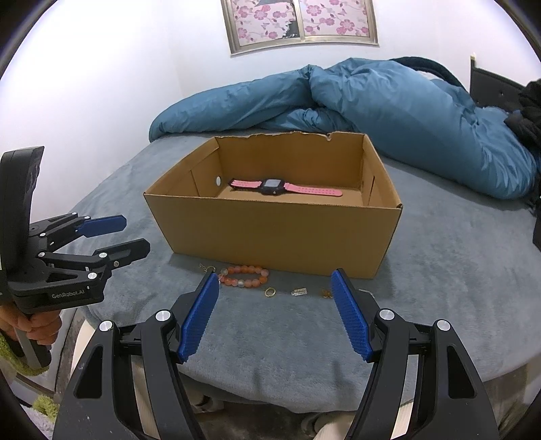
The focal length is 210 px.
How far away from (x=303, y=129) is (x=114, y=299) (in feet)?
2.361

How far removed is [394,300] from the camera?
8.01 inches

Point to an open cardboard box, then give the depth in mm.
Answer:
(270, 230), 207 mm

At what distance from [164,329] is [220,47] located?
2269 mm

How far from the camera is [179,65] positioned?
5.122 ft

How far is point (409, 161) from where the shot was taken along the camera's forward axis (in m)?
0.430

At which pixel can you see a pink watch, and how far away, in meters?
(284,187), 0.390 meters

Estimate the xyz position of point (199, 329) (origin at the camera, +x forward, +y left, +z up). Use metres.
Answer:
(0.079, 0.034, -0.047)

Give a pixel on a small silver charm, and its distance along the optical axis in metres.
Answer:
[300, 291], 0.231 metres

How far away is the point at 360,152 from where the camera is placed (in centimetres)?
33.7

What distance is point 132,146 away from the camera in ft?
4.441

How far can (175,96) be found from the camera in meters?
1.697

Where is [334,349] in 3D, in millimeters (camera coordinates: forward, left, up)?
(172, -57, -125)

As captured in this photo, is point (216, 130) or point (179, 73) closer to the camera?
point (216, 130)

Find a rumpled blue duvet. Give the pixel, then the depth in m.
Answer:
(388, 108), 0.366 m

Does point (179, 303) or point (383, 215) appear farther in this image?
point (383, 215)

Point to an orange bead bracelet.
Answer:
(244, 276)

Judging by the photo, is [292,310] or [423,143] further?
[423,143]

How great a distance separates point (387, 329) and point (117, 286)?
0.346 metres

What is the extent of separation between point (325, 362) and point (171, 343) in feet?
0.528

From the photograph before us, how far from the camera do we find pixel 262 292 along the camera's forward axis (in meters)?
0.236

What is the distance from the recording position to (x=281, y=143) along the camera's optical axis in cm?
36.5

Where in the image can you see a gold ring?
[269, 291]
